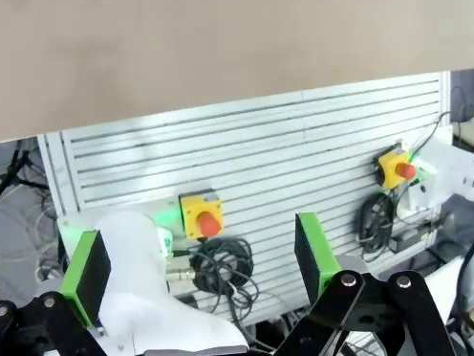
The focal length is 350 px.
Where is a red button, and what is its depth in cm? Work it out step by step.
Location: (207, 222)
Opposite edges: (198, 214), (216, 235)
Size in the image = sqrt((216 - 198)**2 + (235 - 214)**2) = 28 px
Actual size ~ 4.9 cm
Distance from the camera = focal length * actual size / size in the image = 350 * 4.9 / 28 = 61.3 cm
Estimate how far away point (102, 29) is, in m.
0.452
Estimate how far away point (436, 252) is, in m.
1.877
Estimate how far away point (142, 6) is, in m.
0.459
